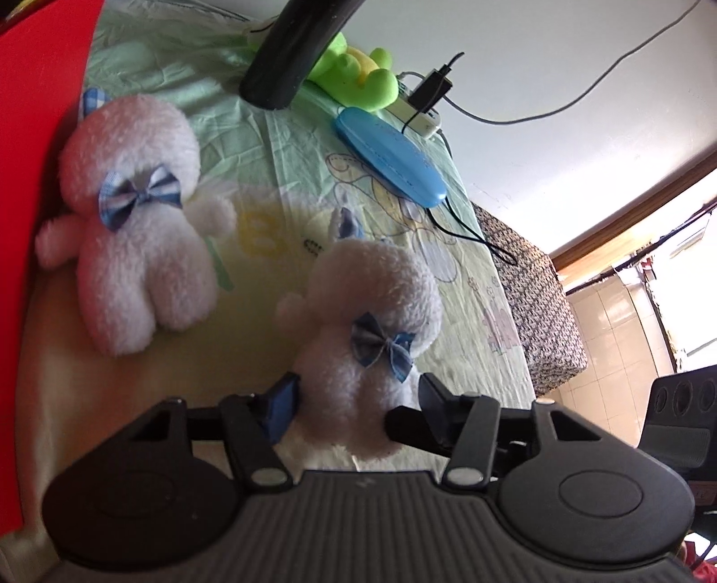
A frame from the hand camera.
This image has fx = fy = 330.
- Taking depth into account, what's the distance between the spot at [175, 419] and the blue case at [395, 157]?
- roughly 333 mm
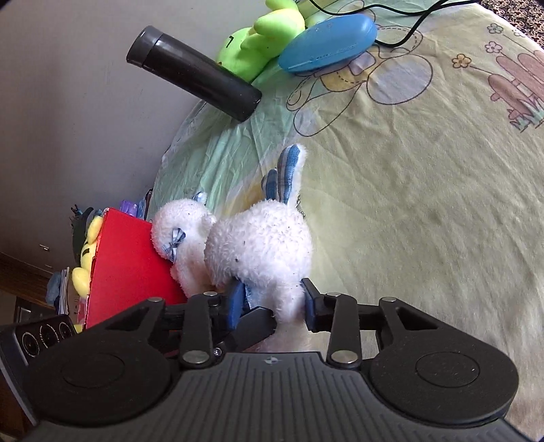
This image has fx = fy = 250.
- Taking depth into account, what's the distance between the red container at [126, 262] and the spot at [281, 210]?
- roughly 236 mm
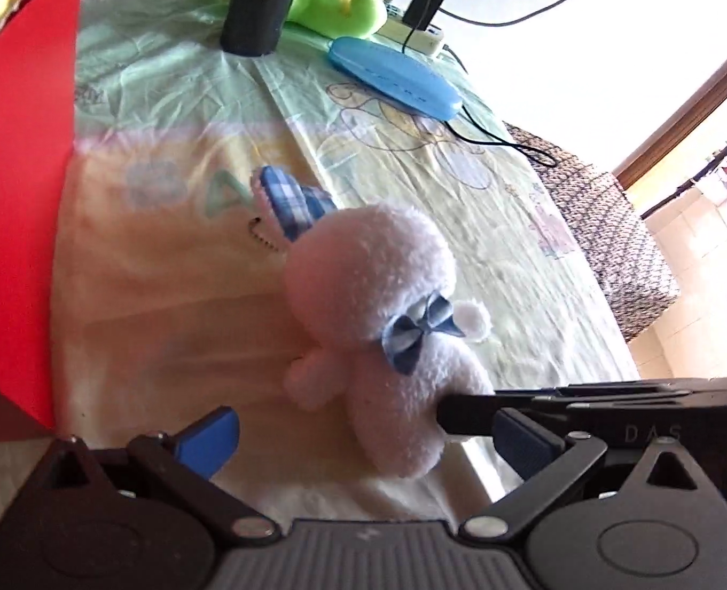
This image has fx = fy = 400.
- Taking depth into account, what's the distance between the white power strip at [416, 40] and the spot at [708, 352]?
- roughly 2510 mm
